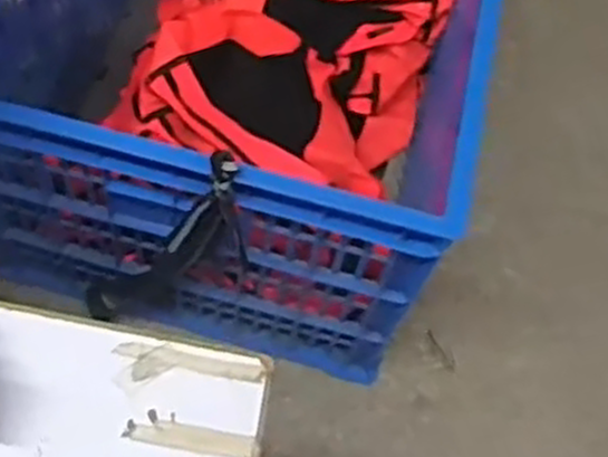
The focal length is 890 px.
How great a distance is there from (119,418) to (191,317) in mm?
782

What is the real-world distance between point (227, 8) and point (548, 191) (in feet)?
1.905

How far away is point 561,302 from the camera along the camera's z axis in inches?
55.70

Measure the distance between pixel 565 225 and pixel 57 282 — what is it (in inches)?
30.87

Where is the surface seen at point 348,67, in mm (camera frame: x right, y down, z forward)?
(67, -251, 1372)

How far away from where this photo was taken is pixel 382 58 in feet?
4.499

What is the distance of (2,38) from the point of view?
3.585 feet

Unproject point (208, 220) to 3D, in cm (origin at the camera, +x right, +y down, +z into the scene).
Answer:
(-10.6, -1.0, 96.7)

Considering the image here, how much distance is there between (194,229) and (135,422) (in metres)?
0.466

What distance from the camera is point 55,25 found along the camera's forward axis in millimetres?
1277

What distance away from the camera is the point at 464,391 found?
4.441 ft

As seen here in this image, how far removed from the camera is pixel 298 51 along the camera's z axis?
136.0cm

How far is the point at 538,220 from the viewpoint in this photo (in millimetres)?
1439

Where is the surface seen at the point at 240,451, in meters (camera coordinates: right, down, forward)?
(-0.038, 0.125, 0.523)

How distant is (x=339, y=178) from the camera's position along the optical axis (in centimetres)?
133.0

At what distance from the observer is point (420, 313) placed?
1.370m

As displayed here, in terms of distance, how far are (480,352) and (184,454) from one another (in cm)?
92.1
